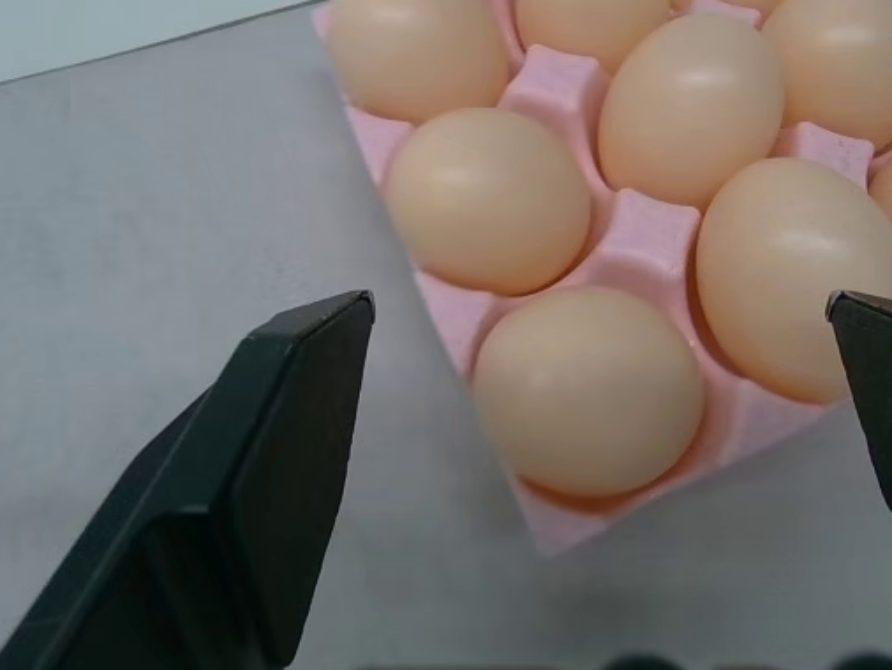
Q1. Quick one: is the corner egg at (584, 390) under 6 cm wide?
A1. Yes.

